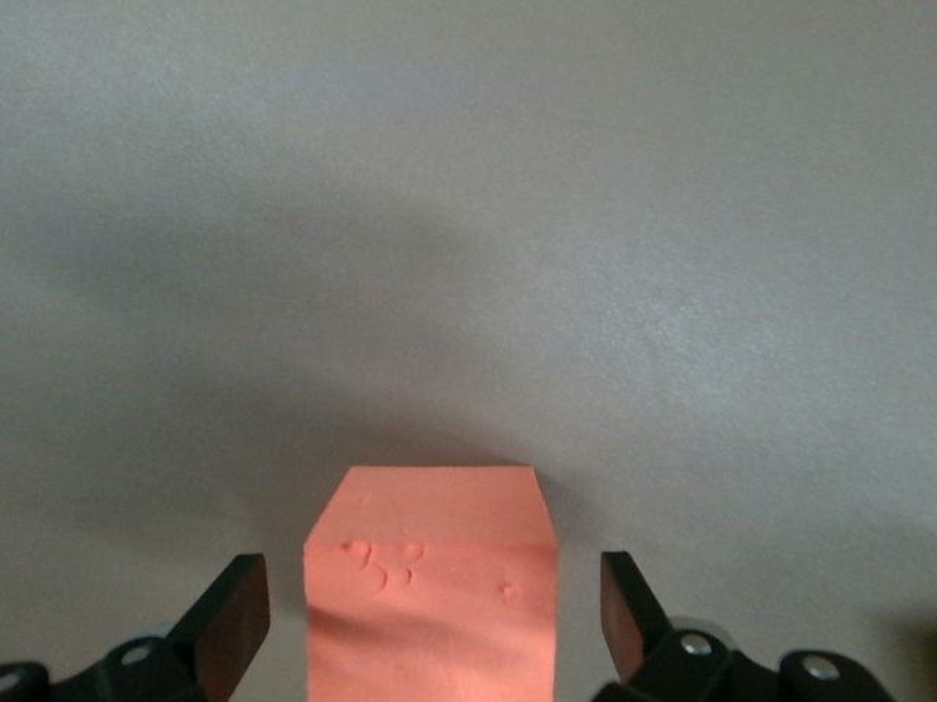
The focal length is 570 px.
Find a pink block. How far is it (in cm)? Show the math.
Position in the image: (431, 562)
Edge pixels: (305, 584), (557, 584)
Apparent span = 557 − 305 = 252 px
Real span ≈ 6.0 cm
Depth = focal length × real span / apparent span = 570 × 6.0 / 252 = 13.6 cm
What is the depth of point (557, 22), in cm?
17.3
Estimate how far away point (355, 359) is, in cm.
18.6
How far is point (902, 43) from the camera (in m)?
0.176
